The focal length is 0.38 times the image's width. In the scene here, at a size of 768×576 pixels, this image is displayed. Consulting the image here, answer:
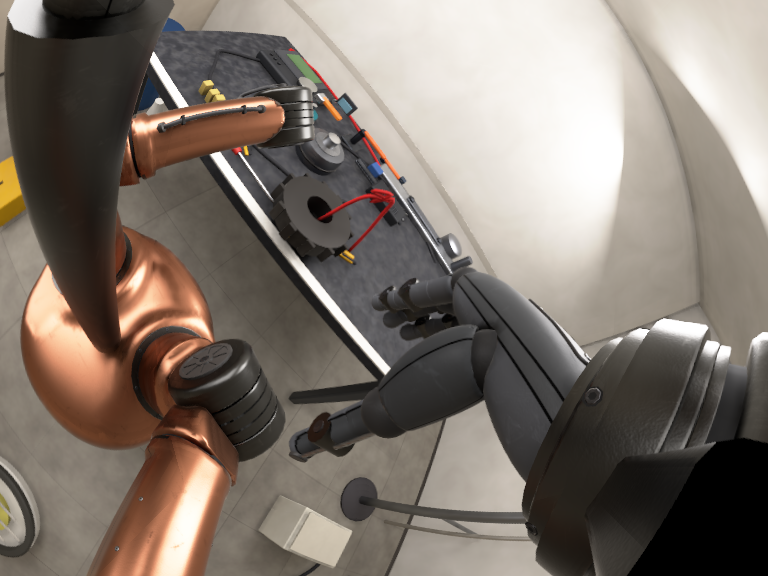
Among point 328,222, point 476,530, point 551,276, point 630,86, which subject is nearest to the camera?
point 328,222

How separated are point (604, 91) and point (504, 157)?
0.820 metres

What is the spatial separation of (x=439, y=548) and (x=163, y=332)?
7.265ft

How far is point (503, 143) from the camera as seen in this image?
1577 millimetres

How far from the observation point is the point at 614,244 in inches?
63.00

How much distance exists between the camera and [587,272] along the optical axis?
5.904 ft

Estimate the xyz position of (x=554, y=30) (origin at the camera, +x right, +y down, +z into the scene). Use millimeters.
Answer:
(984, -1486, 1023)

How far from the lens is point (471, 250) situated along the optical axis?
209.0 centimetres

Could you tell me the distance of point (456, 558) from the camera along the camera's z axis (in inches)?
52.67

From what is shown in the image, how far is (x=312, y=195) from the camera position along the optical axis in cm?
85.2

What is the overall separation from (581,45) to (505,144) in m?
0.856

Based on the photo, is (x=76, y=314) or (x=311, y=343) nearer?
(x=76, y=314)

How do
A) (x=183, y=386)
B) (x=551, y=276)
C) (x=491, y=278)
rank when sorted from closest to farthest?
(x=491, y=278)
(x=183, y=386)
(x=551, y=276)

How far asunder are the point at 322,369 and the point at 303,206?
1238 millimetres

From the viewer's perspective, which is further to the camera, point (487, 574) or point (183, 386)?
point (487, 574)

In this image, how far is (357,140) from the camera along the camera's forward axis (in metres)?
1.244

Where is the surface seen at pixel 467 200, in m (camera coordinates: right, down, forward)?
(0.568, -0.596, 1.889)

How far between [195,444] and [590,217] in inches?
85.24

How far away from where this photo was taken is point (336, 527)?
1102 mm

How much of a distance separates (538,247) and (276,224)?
1768 mm

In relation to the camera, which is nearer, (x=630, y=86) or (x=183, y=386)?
(x=183, y=386)

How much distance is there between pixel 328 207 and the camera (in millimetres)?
901

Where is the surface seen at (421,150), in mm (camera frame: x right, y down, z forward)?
(250, -916, 1805)
